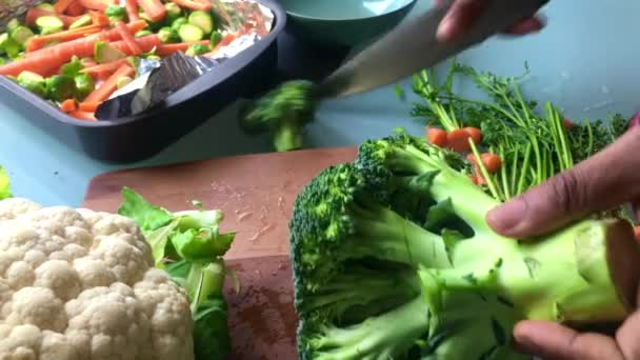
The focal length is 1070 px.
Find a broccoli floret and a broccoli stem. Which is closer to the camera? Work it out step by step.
Broccoli floret: pixel (282, 114), depth: about 65.6 cm
Broccoli stem: pixel (543, 266), depth: about 49.2 cm
Depths: 49.2 < 65.6
Closer: broccoli stem
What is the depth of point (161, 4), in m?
0.758
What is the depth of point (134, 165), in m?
0.653
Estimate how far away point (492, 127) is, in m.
0.653
